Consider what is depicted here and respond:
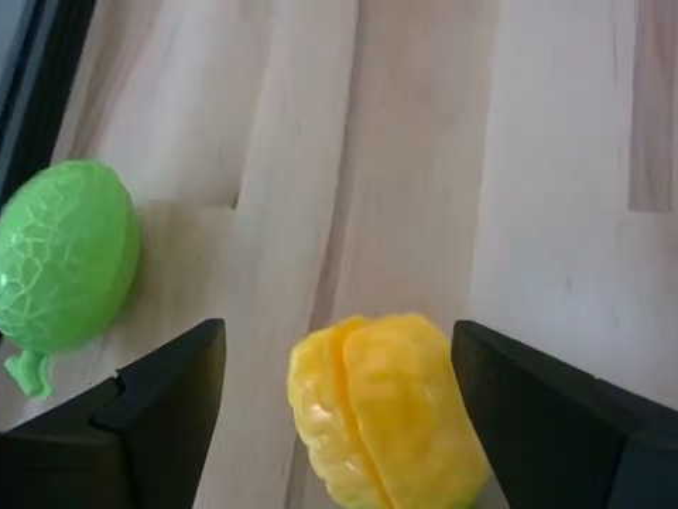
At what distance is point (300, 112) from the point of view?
0.592 ft

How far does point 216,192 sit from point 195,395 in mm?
114

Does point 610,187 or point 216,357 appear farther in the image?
point 610,187

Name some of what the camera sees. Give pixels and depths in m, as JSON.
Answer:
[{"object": "yellow ridged fruit", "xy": [387, 410], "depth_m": 0.111}, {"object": "green melon", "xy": [60, 258], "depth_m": 0.136}]

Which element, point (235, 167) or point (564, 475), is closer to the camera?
point (564, 475)

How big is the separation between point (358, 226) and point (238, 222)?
47 mm

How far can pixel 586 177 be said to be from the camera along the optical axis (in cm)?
15.6

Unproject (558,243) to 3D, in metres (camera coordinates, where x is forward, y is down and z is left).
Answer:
(0.153, -0.003, -0.070)

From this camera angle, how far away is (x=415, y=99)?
0.173 meters

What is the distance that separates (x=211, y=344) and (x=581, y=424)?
2.50 inches

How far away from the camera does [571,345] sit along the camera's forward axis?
146 millimetres

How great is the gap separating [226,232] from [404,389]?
0.096m

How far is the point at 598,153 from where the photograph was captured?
6.19 inches

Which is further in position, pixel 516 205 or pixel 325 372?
pixel 516 205

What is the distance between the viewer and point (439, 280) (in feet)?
0.515

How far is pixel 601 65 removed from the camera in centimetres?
16.3

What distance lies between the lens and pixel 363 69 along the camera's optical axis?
180 millimetres

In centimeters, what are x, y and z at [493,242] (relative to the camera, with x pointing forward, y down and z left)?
(15.7, -0.4, -5.1)
